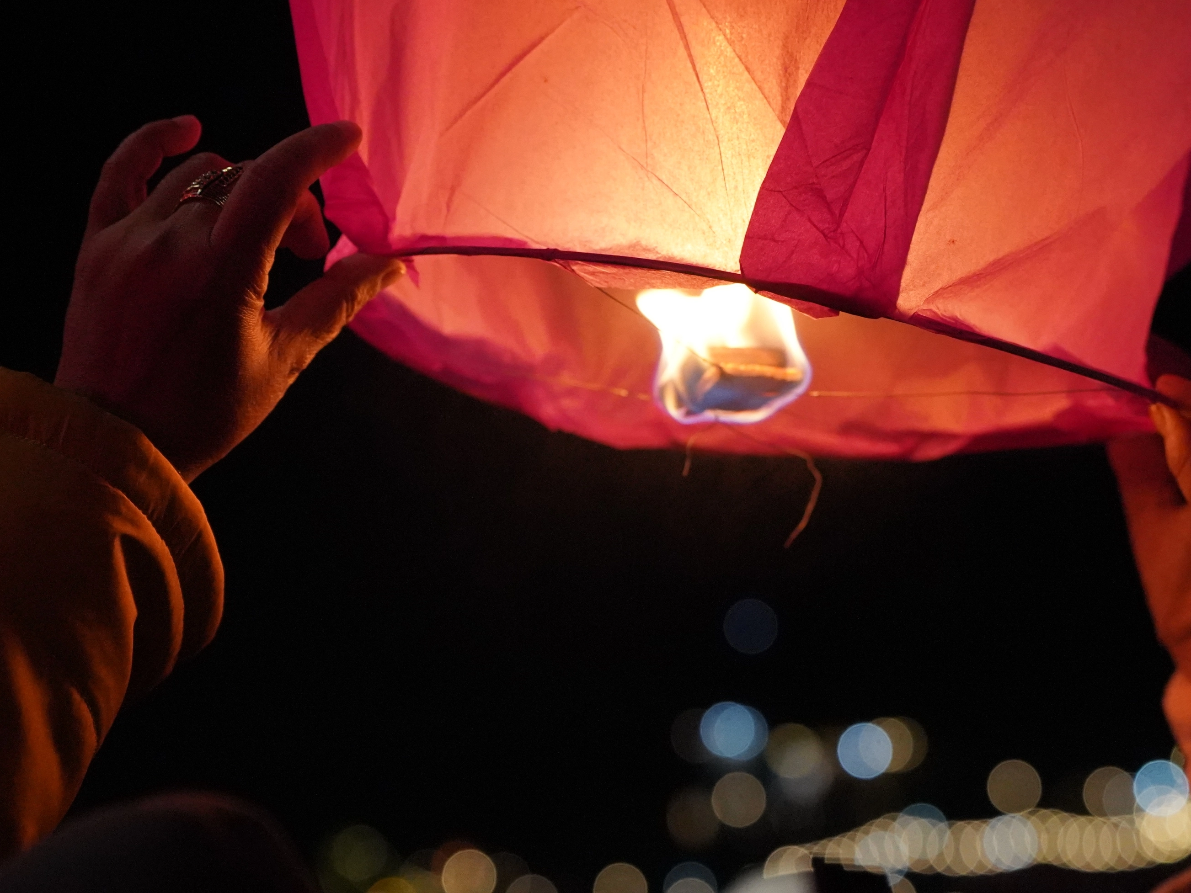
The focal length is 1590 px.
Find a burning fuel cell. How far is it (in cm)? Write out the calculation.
Pixel: (724, 354)
Edge pixels: (638, 307), (804, 387)
Apparent size = √((804 - 638)² + (387 - 307)²) = 184 px
Real size ≈ 8.0 cm
Distance from the camera = focal length · real size / apparent size = 1590 · 8.0 / 184 = 69.1 cm
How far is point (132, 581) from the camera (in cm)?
63.5
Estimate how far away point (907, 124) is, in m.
0.569
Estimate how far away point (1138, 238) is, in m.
0.668
